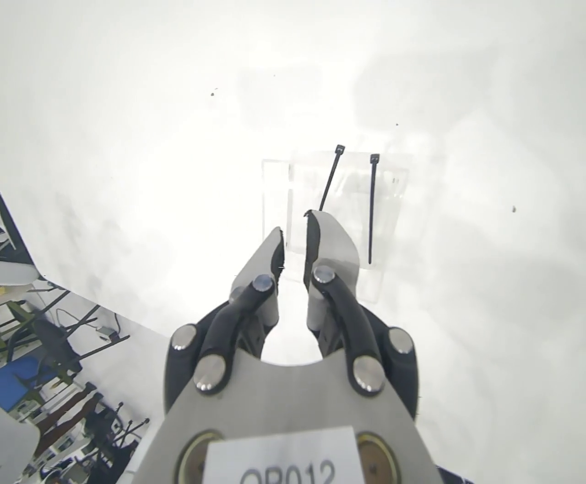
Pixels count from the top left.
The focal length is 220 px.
point column 196, row 158 distance to camera (metres): 0.210
true distance point column 304, row 360 to point column 384, row 73 (metres): 0.287
point column 507, row 49 to point column 96, row 297 straight line (metres): 0.645
viewer distance to point column 480, row 341 (metres): 0.168
depth to point column 144, row 393 (metres): 2.533
